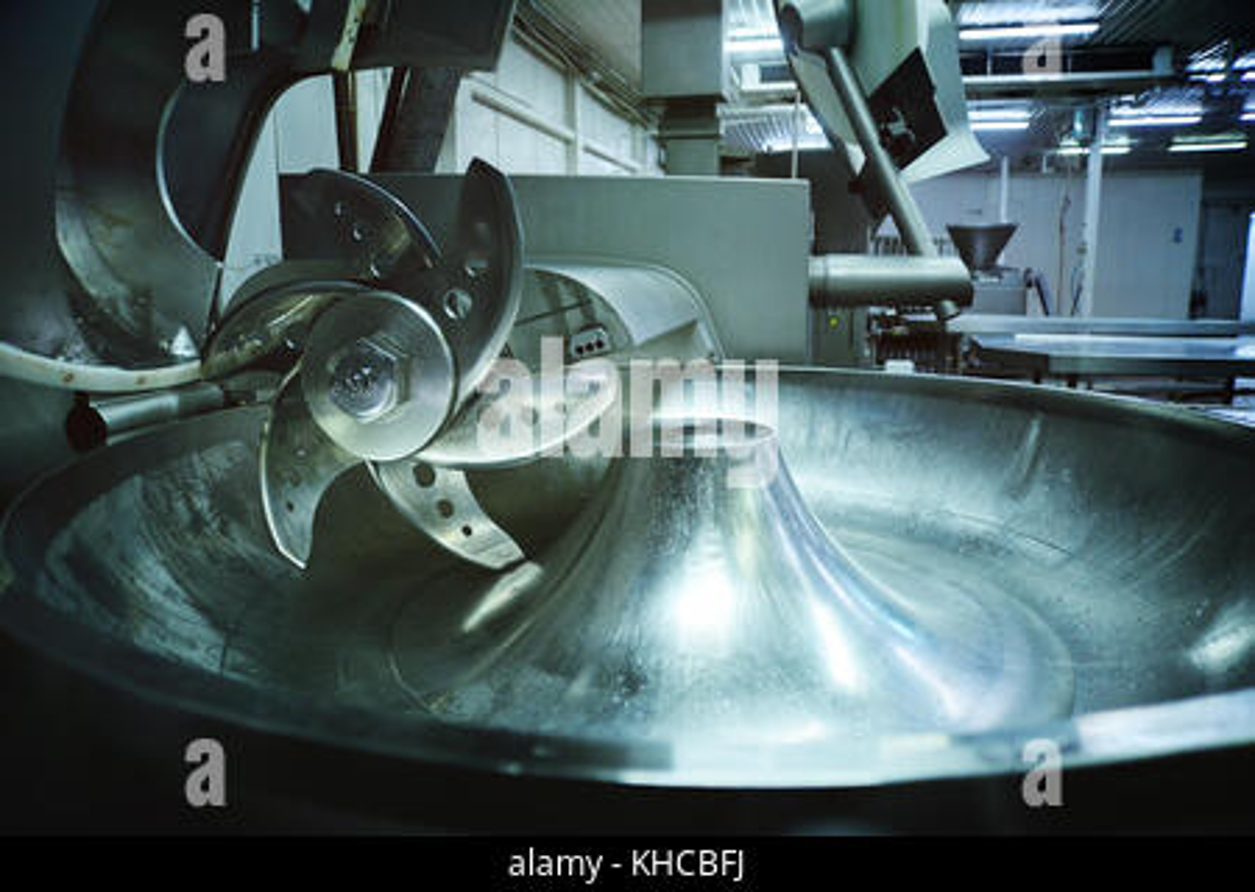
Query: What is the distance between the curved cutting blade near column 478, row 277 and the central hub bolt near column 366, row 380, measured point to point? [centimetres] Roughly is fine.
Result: roughly 15 centimetres
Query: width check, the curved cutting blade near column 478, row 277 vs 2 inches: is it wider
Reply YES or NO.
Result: YES
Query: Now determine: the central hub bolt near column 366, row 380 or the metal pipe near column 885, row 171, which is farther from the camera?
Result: The more distant is the metal pipe.
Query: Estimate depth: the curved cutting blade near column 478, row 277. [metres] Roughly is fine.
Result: 1.13 metres.
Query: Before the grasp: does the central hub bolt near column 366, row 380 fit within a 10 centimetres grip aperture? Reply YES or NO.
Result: YES
